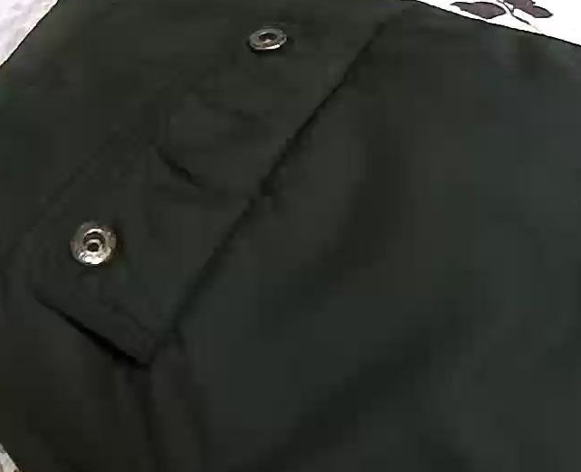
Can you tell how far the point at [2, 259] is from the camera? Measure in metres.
0.142
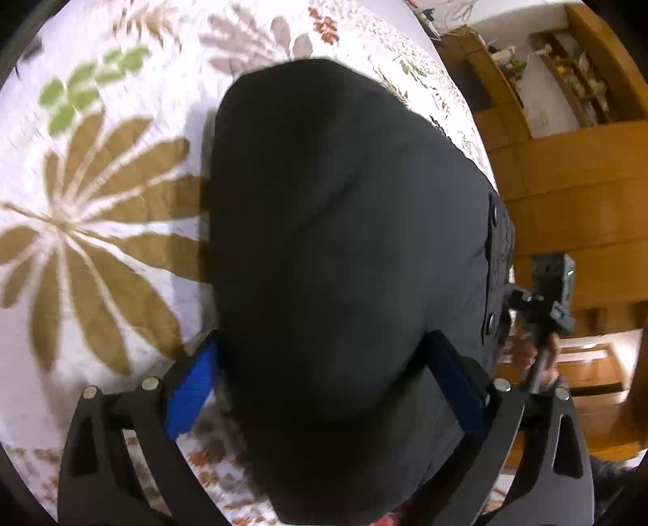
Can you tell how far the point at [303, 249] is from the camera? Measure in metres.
0.086
